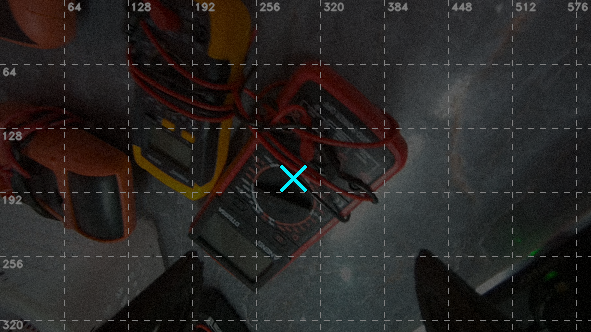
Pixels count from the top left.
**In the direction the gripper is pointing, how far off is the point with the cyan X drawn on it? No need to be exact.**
~6 centimetres.

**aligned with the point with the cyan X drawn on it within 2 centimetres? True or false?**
True.

